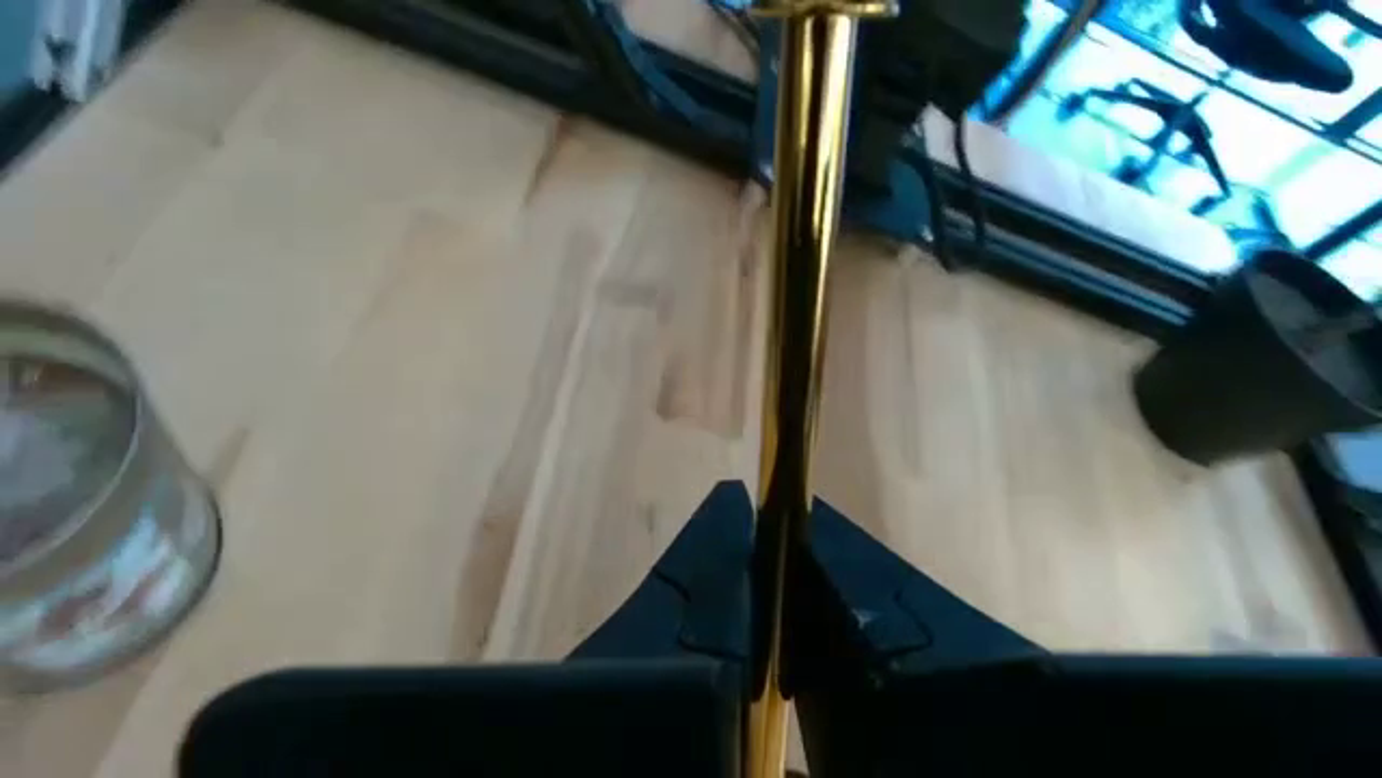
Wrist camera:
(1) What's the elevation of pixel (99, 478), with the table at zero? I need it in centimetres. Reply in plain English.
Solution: It's 8.2cm up.
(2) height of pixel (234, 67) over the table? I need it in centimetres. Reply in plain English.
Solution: It's 0.0cm up.
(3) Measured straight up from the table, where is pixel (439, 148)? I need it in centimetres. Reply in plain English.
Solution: Its height is 0.0cm.
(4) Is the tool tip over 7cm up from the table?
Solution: Yes.
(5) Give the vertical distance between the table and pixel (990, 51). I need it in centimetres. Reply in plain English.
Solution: It's 13.2cm up.
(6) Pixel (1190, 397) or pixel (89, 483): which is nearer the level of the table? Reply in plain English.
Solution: Pixel (1190, 397) is lower.
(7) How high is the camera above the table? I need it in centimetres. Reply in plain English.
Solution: It's 26.8cm up.
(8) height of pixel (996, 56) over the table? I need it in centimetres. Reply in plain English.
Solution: It's 13.1cm up.
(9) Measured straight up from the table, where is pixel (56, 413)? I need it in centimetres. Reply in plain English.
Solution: It's 7.4cm up.
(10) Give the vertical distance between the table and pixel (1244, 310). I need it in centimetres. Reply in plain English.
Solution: It's 8.7cm up.
